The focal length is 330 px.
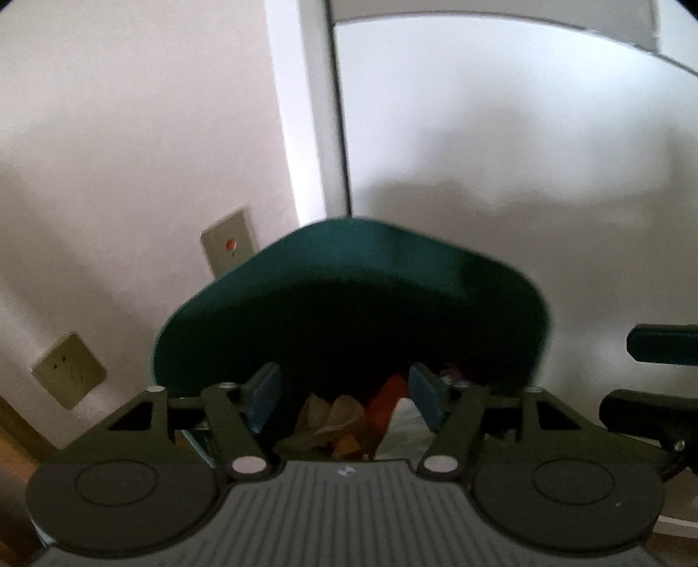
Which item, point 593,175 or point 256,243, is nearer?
point 593,175

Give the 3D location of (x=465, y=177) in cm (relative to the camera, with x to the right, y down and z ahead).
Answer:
(13.4, -13.7, 34.4)

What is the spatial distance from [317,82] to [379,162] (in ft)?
0.437

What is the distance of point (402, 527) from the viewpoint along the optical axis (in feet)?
0.145

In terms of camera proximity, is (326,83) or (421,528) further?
(326,83)

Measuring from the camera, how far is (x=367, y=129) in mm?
376

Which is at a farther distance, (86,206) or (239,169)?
(239,169)

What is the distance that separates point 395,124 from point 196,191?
0.800ft

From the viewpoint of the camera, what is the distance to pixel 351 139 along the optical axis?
1.305ft

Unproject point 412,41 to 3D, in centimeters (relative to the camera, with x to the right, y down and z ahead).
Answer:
(6.9, -28.0, 27.1)

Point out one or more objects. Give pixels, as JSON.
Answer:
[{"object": "red-brown wrapper", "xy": [384, 401]}, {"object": "dark green trash bin", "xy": [357, 279]}]

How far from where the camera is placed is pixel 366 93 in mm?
344

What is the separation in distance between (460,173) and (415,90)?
111 millimetres

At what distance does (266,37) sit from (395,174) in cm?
24.5

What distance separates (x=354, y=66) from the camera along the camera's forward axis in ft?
1.066

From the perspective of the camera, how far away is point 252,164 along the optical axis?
1.157 ft

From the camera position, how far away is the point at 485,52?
0.238 meters

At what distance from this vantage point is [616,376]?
0.341 meters
